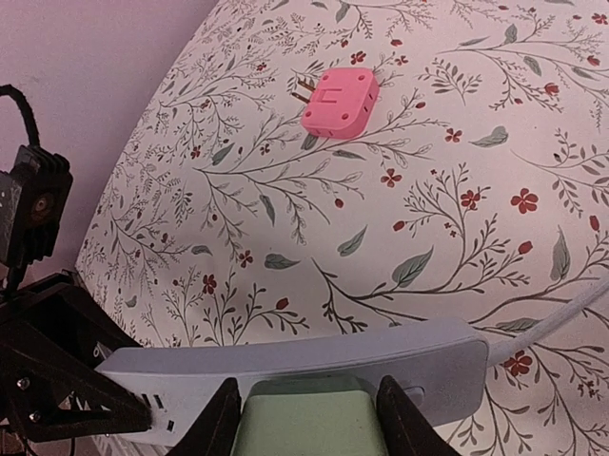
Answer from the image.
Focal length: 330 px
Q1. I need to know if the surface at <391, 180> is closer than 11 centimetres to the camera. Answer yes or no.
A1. No.

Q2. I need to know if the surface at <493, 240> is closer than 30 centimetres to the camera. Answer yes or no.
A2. Yes.

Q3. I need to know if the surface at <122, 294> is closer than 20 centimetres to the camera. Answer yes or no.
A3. No.

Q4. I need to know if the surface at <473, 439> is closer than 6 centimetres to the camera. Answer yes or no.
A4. No.

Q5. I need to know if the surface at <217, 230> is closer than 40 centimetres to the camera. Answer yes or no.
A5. Yes.

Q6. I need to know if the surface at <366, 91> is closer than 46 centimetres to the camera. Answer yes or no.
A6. Yes.

